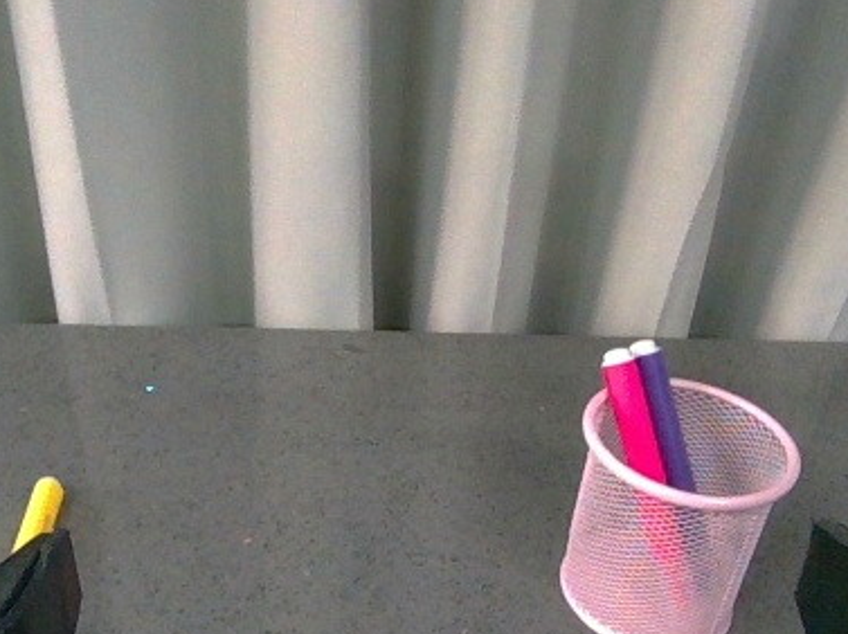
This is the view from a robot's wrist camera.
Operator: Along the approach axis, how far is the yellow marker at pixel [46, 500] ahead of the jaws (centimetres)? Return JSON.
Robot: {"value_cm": 29.6}
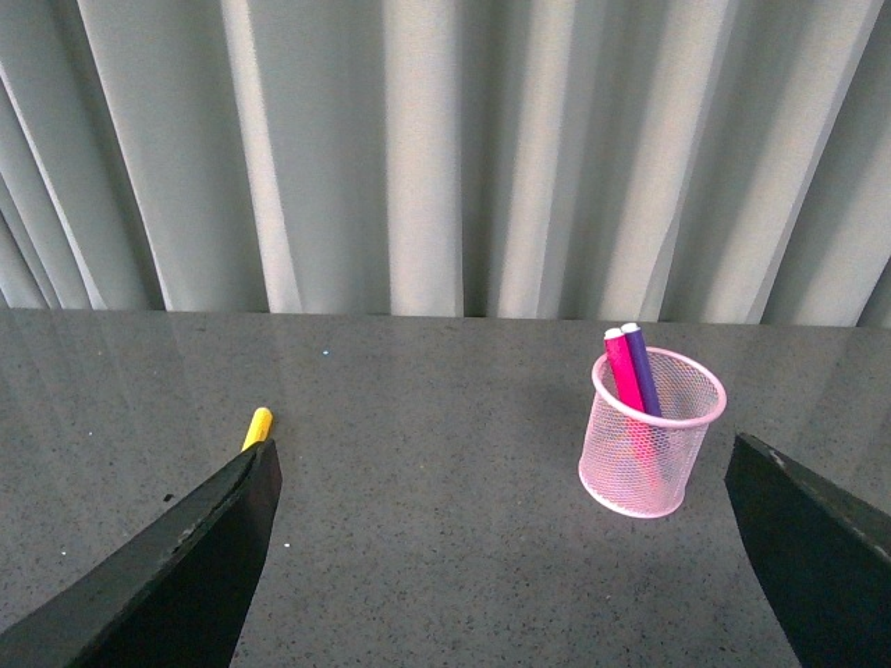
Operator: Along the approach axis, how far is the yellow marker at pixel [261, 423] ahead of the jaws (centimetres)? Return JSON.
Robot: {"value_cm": 29.5}
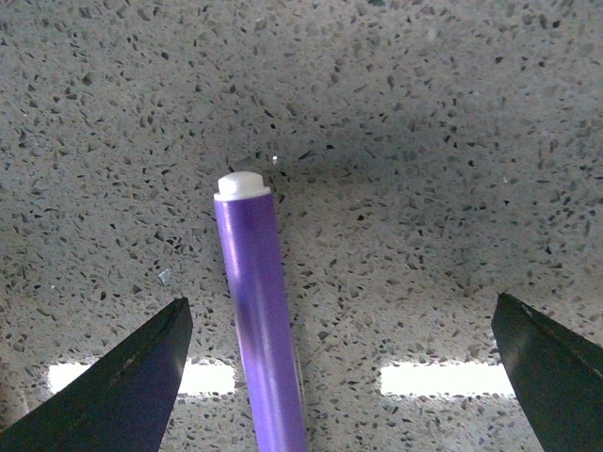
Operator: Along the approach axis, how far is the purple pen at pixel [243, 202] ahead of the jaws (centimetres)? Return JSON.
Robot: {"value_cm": 0.8}
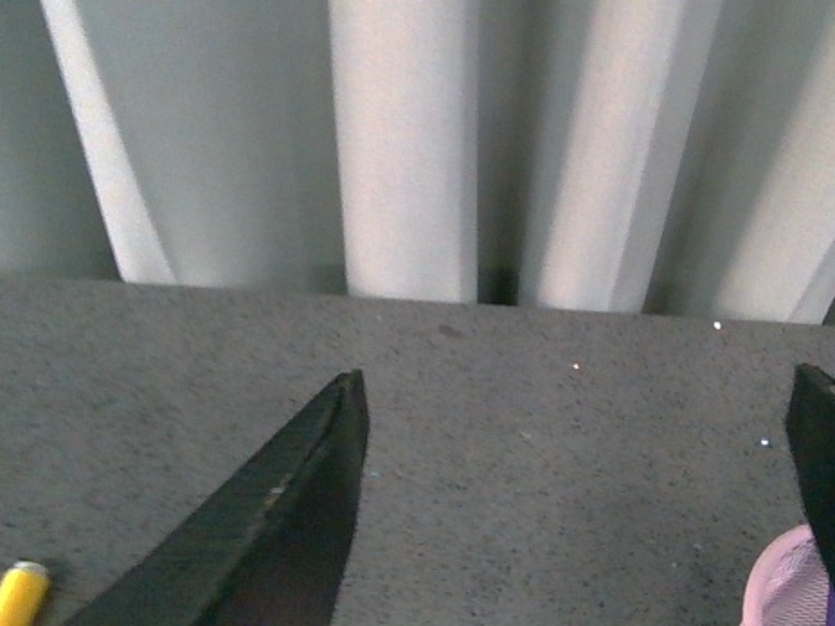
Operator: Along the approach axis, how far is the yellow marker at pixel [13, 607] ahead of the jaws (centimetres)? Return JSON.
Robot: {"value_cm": 9.4}
